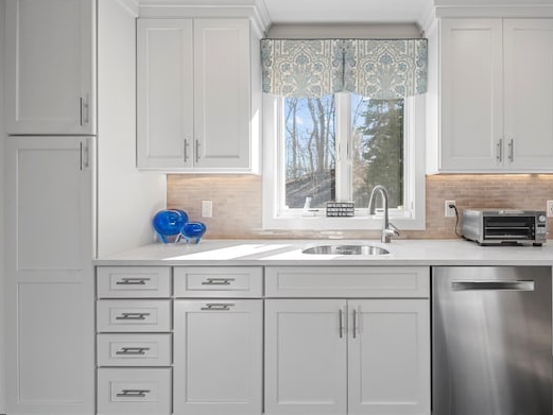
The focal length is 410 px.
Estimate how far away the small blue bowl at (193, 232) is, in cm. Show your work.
Endpoints: (180, 231), (206, 231)
Physical size ≈ 15.9 cm
Size in pixels = 206 − 180 = 26 px
Depth = focal length × physical size / size in pixels = 410 × 15.9 / 26 = 250.7 cm
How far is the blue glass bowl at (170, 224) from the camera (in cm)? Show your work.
Endpoints: (151, 221), (188, 221)
Physical size ≈ 22.9 cm
Size in pixels = 188 − 151 = 37 px
Depth = focal length × physical size / size in pixels = 410 × 22.9 / 37 = 253.8 cm
